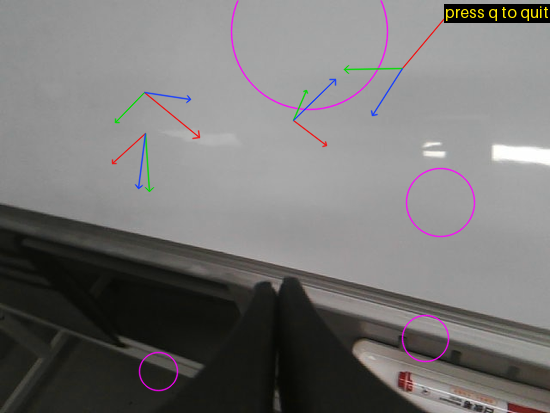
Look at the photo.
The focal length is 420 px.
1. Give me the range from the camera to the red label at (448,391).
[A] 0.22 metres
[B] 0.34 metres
[B] 0.34 metres
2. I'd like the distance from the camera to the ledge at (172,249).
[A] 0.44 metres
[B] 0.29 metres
[B] 0.29 metres
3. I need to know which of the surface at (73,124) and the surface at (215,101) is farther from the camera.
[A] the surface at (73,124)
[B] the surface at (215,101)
[A] the surface at (73,124)
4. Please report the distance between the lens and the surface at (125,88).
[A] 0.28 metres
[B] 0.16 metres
[A] 0.28 metres
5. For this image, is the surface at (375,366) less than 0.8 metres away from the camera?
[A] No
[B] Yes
[B] Yes
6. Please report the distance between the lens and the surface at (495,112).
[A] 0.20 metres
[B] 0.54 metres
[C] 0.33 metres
[A] 0.20 metres
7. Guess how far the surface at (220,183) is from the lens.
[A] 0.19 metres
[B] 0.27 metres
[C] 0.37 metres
[B] 0.27 metres
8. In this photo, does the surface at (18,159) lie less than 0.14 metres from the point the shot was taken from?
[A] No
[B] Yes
[A] No
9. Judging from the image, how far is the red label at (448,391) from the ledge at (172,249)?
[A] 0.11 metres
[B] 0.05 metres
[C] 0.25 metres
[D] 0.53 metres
[C] 0.25 metres
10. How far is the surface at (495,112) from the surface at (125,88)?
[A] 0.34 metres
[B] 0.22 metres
[B] 0.22 metres
